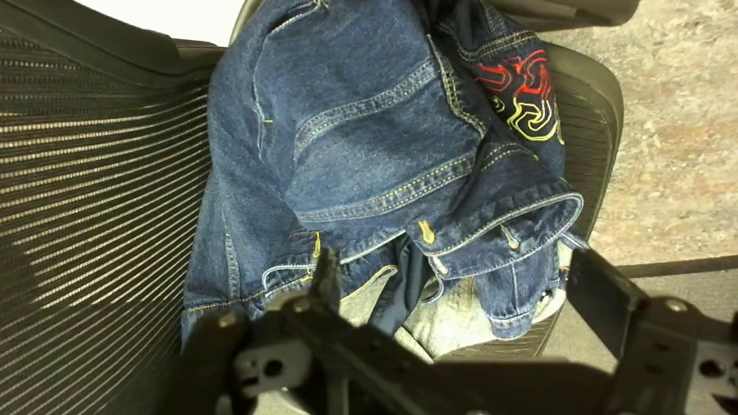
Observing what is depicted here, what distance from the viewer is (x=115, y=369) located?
407 mm

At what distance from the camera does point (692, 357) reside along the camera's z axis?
89 millimetres

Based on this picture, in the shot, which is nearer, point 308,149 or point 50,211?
point 308,149

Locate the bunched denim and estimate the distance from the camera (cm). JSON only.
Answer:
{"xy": [358, 133], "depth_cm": 27.0}

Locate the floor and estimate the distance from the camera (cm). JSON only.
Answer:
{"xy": [674, 144], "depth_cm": 87.5}

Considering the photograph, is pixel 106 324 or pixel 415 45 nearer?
pixel 415 45

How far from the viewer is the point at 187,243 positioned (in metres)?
0.47

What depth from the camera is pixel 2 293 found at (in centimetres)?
28.8

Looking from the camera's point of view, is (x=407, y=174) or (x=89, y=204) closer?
(x=407, y=174)

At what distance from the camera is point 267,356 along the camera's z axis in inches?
4.42

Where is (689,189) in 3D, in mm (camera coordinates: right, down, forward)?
(685, -40, 911)

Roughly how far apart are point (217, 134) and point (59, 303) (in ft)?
0.64

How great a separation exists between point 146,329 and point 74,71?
10.84 inches

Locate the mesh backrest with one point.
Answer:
[97,191]

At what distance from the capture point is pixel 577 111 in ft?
1.48

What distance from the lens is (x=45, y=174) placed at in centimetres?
29.0

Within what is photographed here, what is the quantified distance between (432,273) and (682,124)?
0.75 metres

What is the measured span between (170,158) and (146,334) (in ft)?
0.61

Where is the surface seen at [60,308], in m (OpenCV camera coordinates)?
(-0.246, 0.079, 0.335)

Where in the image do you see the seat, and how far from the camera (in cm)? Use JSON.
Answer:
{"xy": [587, 133], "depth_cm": 46.7}

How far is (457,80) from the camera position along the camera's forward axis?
285mm
